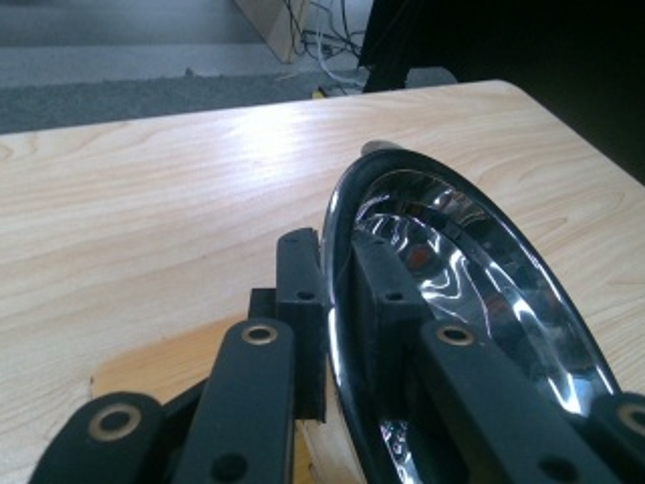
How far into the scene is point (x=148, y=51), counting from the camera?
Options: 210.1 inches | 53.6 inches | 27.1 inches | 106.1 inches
53.6 inches
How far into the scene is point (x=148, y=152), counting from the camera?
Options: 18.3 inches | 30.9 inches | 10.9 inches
10.9 inches
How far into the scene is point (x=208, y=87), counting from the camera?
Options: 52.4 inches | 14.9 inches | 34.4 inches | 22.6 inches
52.4 inches
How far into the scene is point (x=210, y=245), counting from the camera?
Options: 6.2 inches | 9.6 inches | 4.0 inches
9.6 inches
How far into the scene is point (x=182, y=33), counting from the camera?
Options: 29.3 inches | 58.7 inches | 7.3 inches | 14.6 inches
58.7 inches
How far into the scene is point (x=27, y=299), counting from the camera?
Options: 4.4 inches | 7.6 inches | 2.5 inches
7.6 inches
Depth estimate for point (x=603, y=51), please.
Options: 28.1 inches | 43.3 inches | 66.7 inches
43.3 inches
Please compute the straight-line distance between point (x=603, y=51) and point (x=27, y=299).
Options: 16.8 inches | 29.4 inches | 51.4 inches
51.4 inches
